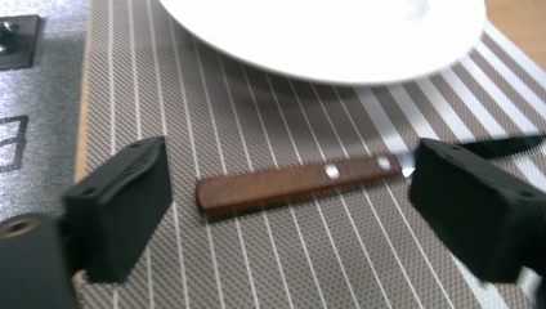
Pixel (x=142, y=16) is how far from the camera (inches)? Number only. 7.5
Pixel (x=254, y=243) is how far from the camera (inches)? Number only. 4.8
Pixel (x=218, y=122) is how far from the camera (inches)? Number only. 6.0
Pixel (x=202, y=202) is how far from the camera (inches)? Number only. 4.7
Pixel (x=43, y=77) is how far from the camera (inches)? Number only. 36.3
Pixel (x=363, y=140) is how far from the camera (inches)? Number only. 6.1
